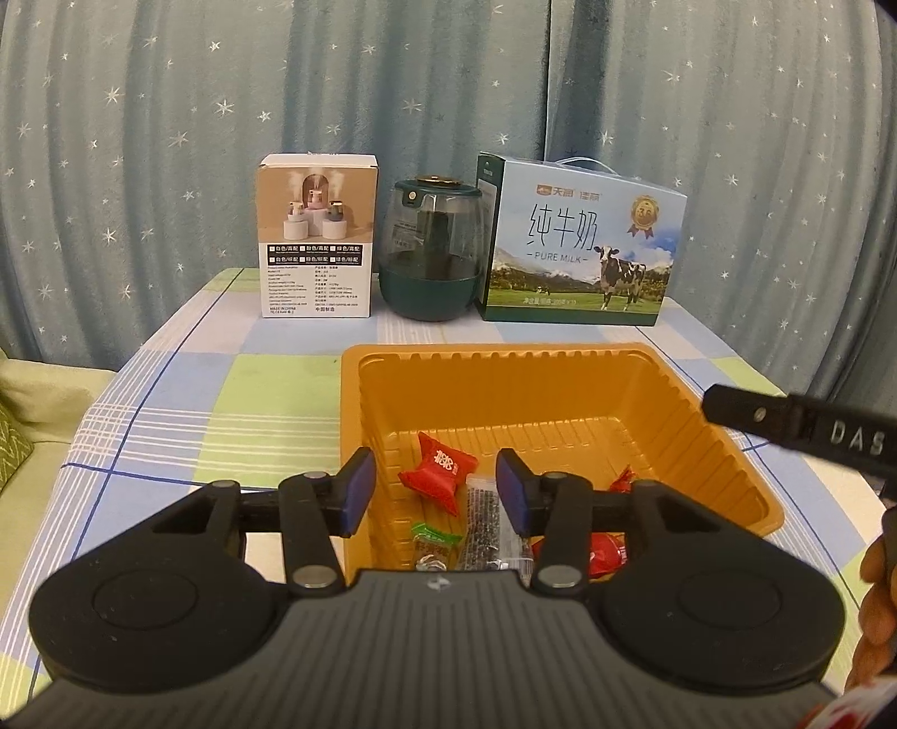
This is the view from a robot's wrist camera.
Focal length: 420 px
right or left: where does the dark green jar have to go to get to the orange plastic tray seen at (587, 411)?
right
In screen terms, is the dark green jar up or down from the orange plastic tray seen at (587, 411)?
up
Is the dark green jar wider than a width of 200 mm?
nope
